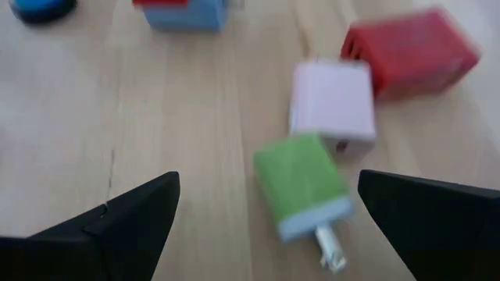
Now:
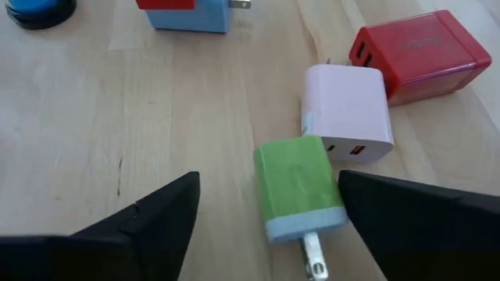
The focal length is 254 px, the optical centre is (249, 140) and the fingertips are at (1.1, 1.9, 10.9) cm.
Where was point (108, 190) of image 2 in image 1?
[101, 187]
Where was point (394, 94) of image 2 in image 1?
[381, 92]
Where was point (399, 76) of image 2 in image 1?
[387, 73]
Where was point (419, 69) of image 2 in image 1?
[406, 67]
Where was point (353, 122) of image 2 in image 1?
[336, 117]
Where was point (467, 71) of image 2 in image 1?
[454, 68]
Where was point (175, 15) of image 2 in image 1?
[169, 14]
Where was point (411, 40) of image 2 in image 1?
[400, 38]
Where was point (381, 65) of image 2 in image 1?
[370, 63]
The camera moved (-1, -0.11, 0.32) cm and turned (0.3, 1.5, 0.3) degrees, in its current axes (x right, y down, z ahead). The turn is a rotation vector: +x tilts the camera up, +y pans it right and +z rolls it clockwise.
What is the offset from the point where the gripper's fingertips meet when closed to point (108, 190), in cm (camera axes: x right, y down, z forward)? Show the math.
Same point in image 1: (101, 187)
Lens distortion: small
Without the rotation = (101, 187) rotated by (-0.3, -1.5, -0.3) degrees = (92, 190)
Parallax in x = 92 - 108 = -16 px
Pixels from centre = 92 - 249 = -157 px
Depth = (focal length · move right - pixels from centre · move ahead) / parallax = (254 · (-1) - (-157) · 0.32) / (-16) = (-254 - (-50.24)) / (-16) = -203.76 / (-16) = 12.7 cm
Right of the camera = (x - centre x) · depth / focal length = (108 - 249) · 12.7 / 254 = -7.0 cm
Down from the camera = (y - centre y) · depth / focal length = (190 - 140) · 12.7 / 254 = 2.5 cm
From the fingertips = (right, down, depth) - fingertips = (-7.0, 2.5, 12.7) - (1.1, 1.9, 10.9) = (-8.1, 0.6, 1.8) cm
Would the fingertips close on that exact spot? no
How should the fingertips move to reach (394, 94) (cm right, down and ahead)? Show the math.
Same point in image 1: (381, 92)
Lens distortion: small
Without the rotation = (381, 92) rotated by (-0.3, -1.5, -0.3) degrees = (372, 93)
Parallax in x = 372 - 394 = -22 px
Pixels from centre = 372 - 249 = 123 px
Depth = (focal length · move right - pixels from centre · move ahead) / parallax = (254 · (-1) - 123 · 0.32) / (-22) = (-254 - 39.36) / (-22) = -293.36 / (-22) = 13.3 cm
Right of the camera = (x - centre x) · depth / focal length = (394 - 249) · 13.3 / 254 = 7.6 cm
Down from the camera = (y - centre y) · depth / focal length = (94 - 140) · 13.3 / 254 = -2.4 cm
From the fingertips = (right, down, depth) - fingertips = (7.6, -2.4, 13.3) - (1.1, 1.9, 10.9) = (6.5, -4.3, 2.4) cm
Would the fingertips close on that exact spot? no
